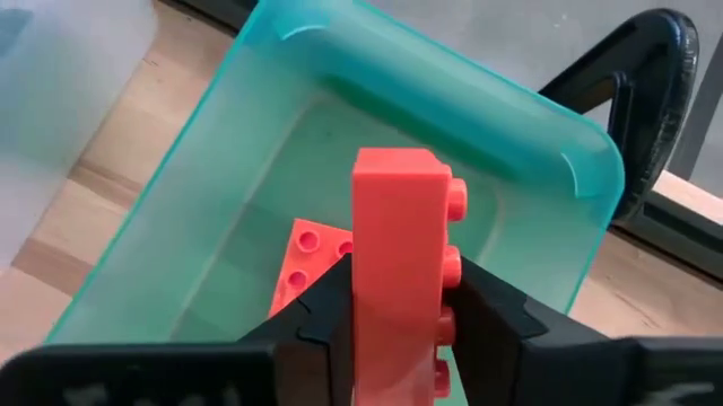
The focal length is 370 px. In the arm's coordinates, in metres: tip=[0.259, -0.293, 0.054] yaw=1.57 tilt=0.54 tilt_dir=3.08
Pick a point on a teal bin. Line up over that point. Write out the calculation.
Teal bin: pixel (334, 84)
Spot straight below the gripper: (402, 265)
Offset right in the image ≈ -0.024 m
Offset up in the image ≈ 0.083 m
Image right, in the arm's axes = (cos(yaw), sin(yaw)) = (cos(1.57), sin(1.57)) = (0.001, 1.000)
Image up, in the arm's axes = (-sin(yaw), cos(yaw)) = (-1.000, 0.001)
Move = offset right * image right + offset up * image up = -0.024 * (0.001, 1.000) + 0.083 * (-1.000, 0.001) = (-0.083, -0.024) m
Goal = tip + move = (0.259, -0.293) + (-0.083, -0.024) = (0.176, -0.317) m
Distance to move = sqrt((-0.083)^2 + (-0.024)^2) = 0.086 m
Already lined up (within 0.02 m)? 0.086 >= 0.02, so no
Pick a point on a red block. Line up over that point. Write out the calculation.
Red block: pixel (408, 193)
Spot straight below the gripper: (402, 265)
Offset right in the image ≈ -0.004 m
Offset up in the image ≈ 0.014 m
Image right, in the arm's axes = (cos(yaw), sin(yaw)) = (cos(1.57), sin(1.57)) = (0.001, 1.000)
Image up, in the arm's axes = (-sin(yaw), cos(yaw)) = (-1.000, 0.001)
Move = offset right * image right + offset up * image up = -0.004 * (0.001, 1.000) + 0.014 * (-1.000, 0.001) = (-0.014, -0.004) m
Goal = tip + move = (0.259, -0.293) + (-0.014, -0.004) = (0.245, -0.297) m
Distance to move = sqrt((-0.014)^2 + (-0.004)^2) = 0.015 m
Already lined up (within 0.02 m)? 0.015 < 0.02, so yes
